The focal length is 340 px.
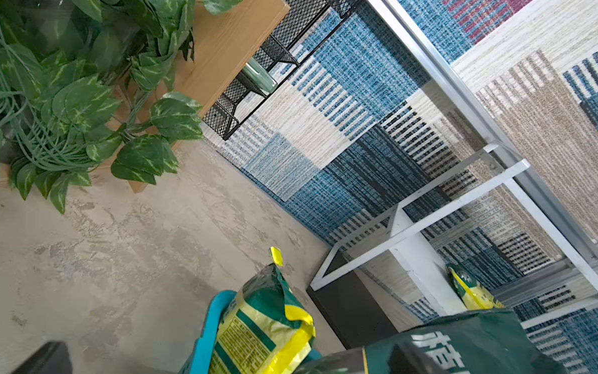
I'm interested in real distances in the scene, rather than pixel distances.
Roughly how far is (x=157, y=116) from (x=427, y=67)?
1.546 feet

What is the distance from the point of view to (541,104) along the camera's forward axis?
695 mm

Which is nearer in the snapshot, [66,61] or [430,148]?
[66,61]

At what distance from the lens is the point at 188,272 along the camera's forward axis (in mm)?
438

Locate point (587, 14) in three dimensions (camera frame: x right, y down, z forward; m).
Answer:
(0.434, -0.253, 0.607)

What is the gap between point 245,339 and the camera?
27.2 cm

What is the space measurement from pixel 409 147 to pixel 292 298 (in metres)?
0.523

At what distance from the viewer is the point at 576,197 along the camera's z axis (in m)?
0.830

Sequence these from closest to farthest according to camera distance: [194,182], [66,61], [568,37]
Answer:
1. [66,61]
2. [194,182]
3. [568,37]

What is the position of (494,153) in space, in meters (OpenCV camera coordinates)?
(0.351, -0.062, 0.707)

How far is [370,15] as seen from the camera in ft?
1.906

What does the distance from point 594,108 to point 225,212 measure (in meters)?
0.679

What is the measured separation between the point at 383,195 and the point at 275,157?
0.251 meters

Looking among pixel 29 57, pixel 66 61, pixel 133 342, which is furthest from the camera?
pixel 133 342

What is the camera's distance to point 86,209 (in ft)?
1.196

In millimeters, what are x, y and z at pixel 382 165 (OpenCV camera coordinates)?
(165, -44, 747)

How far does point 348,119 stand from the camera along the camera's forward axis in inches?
27.03

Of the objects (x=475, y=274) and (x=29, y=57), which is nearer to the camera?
(x=29, y=57)

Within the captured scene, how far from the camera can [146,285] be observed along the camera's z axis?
376 millimetres

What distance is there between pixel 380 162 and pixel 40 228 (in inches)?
24.22

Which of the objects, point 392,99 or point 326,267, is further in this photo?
point 326,267

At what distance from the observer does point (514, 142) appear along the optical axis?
74.7 cm

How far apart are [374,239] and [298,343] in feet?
2.012
